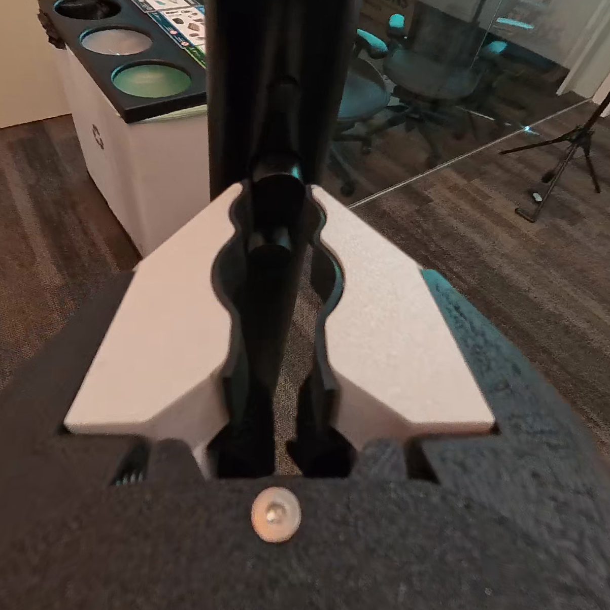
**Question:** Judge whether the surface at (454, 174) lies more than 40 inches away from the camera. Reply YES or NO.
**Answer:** YES

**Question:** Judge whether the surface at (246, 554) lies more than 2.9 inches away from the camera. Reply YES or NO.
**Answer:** NO

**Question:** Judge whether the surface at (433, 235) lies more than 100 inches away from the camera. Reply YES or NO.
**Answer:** NO

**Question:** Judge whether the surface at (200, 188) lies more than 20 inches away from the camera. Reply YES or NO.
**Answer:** YES

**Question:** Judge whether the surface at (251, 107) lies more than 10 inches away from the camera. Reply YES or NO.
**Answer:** NO

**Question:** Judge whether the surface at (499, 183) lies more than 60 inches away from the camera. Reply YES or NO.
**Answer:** YES

